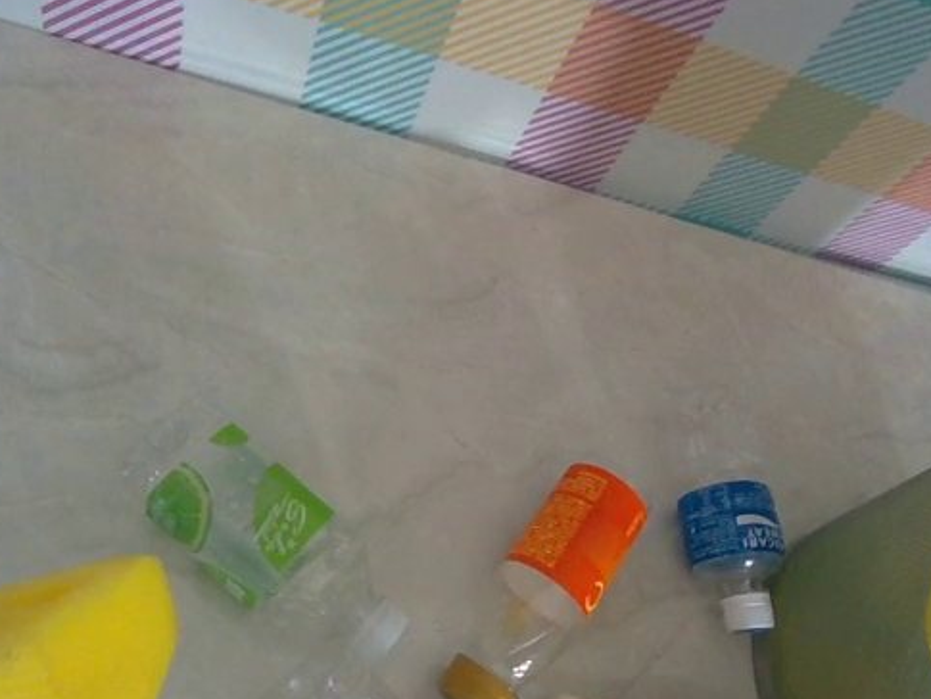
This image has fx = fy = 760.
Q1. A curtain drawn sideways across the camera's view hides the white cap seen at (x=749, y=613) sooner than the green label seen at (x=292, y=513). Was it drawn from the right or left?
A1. Right

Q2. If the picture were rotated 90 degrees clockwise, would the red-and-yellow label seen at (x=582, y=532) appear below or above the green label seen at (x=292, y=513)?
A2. Below

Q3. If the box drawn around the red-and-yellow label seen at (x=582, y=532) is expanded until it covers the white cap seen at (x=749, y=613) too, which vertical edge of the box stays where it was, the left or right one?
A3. Left

